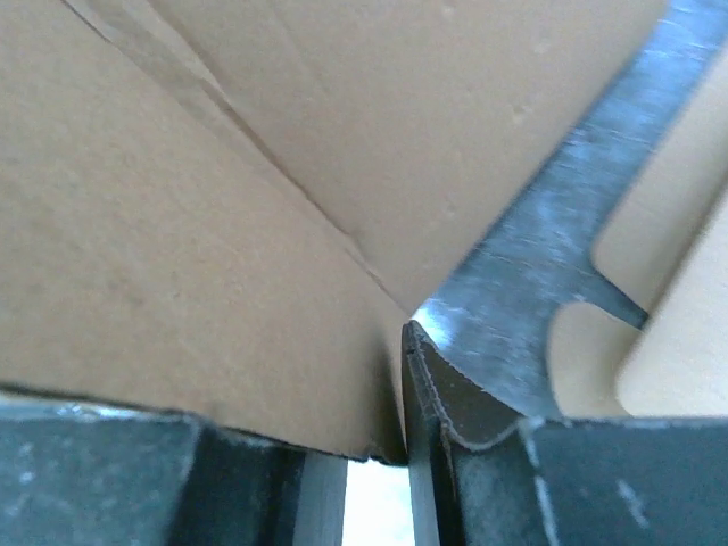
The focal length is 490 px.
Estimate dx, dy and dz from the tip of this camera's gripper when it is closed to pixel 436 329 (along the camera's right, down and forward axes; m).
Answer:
(0.031, 0.010, 0.089)

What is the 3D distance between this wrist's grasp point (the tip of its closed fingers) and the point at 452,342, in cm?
9.4

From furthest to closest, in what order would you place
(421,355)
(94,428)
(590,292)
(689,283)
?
(590,292) → (689,283) → (421,355) → (94,428)

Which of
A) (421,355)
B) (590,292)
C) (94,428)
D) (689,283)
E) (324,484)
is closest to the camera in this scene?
(94,428)

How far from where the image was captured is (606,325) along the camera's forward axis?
8.27 inches

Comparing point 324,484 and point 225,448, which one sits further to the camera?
point 324,484

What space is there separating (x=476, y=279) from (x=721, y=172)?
113 mm

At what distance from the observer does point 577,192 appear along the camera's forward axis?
0.751ft

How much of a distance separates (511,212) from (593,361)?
79 mm

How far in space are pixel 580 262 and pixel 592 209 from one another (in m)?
0.026

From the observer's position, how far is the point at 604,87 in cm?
23.2

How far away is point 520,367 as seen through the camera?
219mm

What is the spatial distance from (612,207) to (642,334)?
0.061 m

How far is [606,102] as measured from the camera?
234 millimetres

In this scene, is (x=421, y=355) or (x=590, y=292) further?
(x=590, y=292)

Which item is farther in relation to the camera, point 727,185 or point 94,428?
point 727,185

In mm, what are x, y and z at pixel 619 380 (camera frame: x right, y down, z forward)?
(104, 44, 195)

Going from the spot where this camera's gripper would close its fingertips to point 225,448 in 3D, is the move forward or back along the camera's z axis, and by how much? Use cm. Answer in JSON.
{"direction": "back", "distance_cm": 10.9}

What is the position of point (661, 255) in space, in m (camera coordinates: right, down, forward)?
(0.129, -0.008, 0.207)

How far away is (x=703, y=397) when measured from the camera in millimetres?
185

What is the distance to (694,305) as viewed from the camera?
0.624 feet

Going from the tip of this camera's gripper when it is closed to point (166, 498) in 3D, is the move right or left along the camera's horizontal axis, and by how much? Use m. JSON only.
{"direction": "left", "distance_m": 0.016}

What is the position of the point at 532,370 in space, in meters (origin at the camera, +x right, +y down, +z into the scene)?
(0.076, 0.044, 0.217)

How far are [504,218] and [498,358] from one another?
2.69 inches

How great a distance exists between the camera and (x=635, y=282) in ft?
0.686

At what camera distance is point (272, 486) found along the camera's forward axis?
1.95 inches
